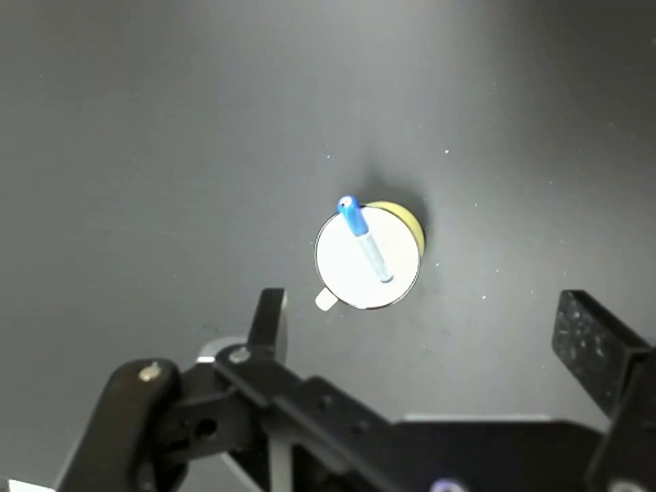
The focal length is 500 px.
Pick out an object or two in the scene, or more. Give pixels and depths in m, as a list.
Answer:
- mug (341, 269): 0.461 m
- marker (363, 237): 0.450 m

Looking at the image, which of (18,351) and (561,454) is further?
(18,351)

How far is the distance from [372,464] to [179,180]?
1.822 ft

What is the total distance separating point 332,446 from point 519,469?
0.104ft

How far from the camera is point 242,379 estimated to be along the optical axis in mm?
106

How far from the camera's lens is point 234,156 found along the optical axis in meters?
0.564

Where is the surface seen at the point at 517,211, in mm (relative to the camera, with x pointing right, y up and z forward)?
(185, 34, 489)

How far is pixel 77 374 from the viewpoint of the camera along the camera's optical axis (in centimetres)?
68.6

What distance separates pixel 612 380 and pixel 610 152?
0.395 meters

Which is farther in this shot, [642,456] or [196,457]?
[196,457]

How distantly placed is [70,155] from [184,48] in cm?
20.3

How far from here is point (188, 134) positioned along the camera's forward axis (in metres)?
0.575

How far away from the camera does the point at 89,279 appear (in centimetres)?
65.1

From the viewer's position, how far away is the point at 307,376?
1.921 ft

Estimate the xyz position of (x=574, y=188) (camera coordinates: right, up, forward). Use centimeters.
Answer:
(23.2, 5.4, 47.1)

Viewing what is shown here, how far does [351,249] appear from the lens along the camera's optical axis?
45.6 centimetres

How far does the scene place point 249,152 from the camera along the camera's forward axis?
558 mm

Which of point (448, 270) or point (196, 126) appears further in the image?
point (196, 126)
